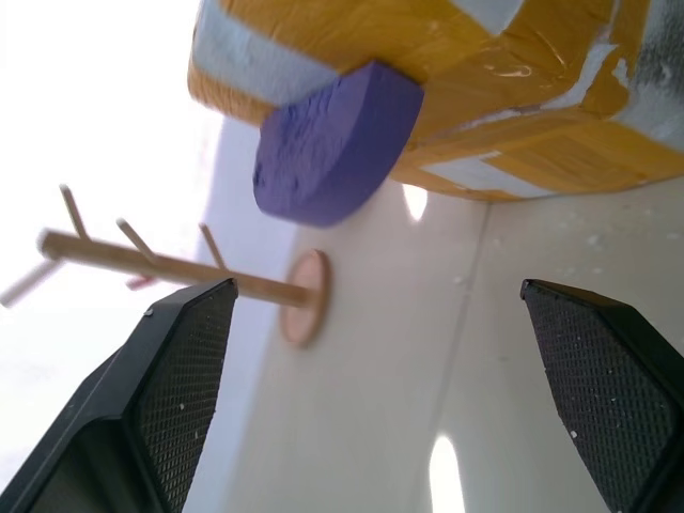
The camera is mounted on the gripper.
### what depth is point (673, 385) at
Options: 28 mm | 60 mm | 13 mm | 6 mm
60 mm

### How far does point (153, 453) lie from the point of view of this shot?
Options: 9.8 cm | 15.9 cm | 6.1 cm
6.1 cm

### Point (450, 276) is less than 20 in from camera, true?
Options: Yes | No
Yes

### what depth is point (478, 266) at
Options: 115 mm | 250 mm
250 mm

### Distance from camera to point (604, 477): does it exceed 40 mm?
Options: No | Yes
Yes

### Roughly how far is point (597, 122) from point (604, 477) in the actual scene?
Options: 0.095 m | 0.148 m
0.095 m

